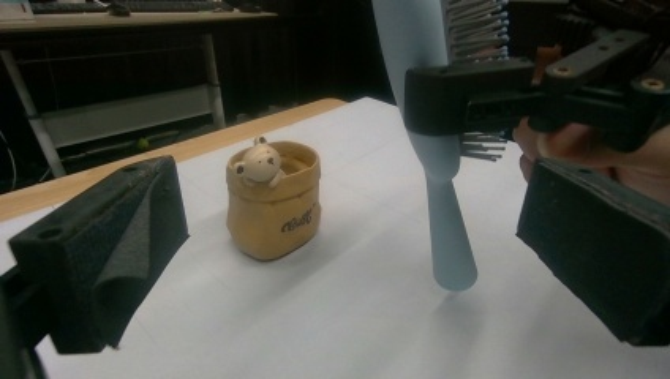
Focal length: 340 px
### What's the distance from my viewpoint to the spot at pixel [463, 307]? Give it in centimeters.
approximately 26.1 centimeters

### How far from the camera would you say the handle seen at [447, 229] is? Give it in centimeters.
approximately 20.0 centimeters

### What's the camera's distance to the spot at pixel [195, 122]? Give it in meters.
approximately 2.076 meters

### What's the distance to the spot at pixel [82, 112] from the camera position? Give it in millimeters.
approximately 1444 millimeters

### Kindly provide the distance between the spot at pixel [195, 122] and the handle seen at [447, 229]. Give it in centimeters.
approximately 213.3 centimeters

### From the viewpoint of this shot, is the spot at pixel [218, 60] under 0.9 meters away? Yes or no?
no

